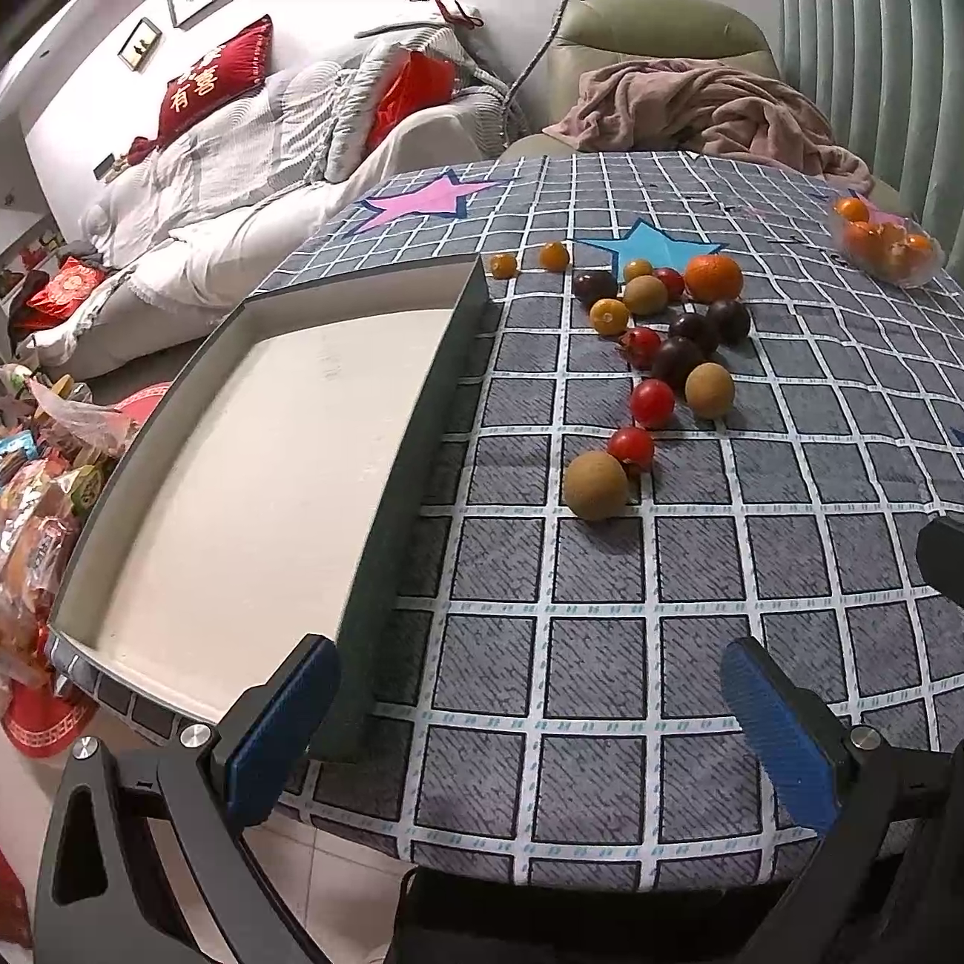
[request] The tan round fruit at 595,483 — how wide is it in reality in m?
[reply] 0.025 m
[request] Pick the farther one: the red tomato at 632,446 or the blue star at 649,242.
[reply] the blue star
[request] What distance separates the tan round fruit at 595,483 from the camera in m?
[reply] 0.170 m
